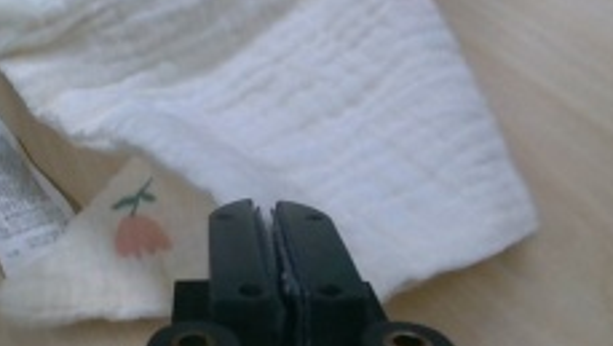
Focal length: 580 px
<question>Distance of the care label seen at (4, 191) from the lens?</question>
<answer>Approx. 0.200 m.</answer>
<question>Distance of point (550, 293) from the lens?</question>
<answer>Approx. 0.164 m.</answer>
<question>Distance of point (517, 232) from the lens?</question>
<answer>Approx. 0.172 m.</answer>
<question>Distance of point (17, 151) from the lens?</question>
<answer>Approx. 0.214 m.</answer>
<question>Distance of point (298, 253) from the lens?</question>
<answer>Approx. 0.087 m.</answer>
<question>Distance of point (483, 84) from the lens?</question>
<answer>Approx. 0.219 m.</answer>
